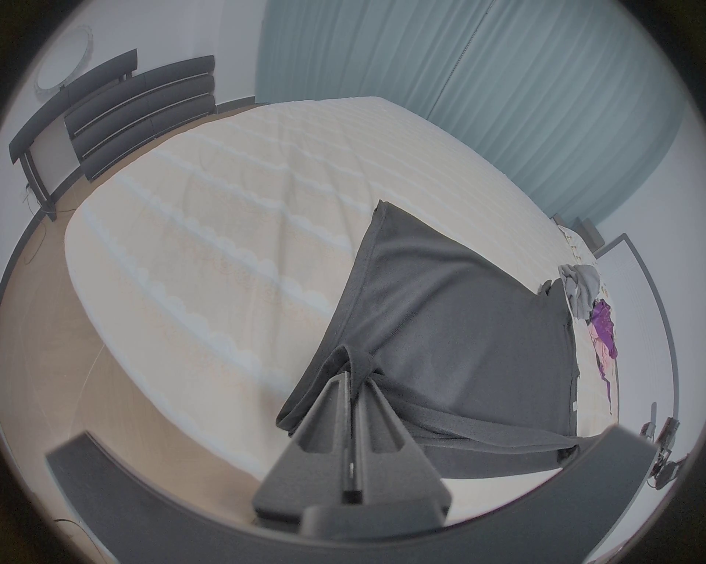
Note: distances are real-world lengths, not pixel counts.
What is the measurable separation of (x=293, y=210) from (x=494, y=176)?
3.223ft

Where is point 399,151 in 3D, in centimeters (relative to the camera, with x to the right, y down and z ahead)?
(12.0, -33.2, 41.7)

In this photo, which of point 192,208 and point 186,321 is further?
point 192,208

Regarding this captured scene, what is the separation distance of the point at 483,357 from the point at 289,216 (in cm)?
29.3

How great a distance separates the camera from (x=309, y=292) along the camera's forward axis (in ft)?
0.586

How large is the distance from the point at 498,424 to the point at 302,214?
13.44 inches

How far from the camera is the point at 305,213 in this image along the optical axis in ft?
0.729

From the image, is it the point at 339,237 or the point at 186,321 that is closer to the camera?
the point at 186,321

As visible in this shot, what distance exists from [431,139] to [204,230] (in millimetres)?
822

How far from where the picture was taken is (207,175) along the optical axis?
0.678ft

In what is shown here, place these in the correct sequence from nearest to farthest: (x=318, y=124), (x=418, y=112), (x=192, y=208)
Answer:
1. (x=192, y=208)
2. (x=318, y=124)
3. (x=418, y=112)

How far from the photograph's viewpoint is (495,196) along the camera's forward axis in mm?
526

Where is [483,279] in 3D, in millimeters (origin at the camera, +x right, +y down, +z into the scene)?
(204, -5, 261)

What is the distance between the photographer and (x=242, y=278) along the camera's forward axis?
0.535ft

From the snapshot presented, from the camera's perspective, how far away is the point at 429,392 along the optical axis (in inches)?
6.26

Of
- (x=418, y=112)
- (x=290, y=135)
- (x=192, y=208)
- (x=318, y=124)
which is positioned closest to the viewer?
(x=192, y=208)

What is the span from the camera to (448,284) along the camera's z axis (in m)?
0.230

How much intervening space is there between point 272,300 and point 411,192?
0.981ft

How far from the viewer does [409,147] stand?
0.452 metres

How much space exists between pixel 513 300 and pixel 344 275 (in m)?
0.295

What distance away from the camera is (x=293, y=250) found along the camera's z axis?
0.634 feet

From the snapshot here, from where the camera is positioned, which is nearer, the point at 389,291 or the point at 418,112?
the point at 389,291

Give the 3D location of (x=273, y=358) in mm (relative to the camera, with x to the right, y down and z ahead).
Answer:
(-64, 62, 143)
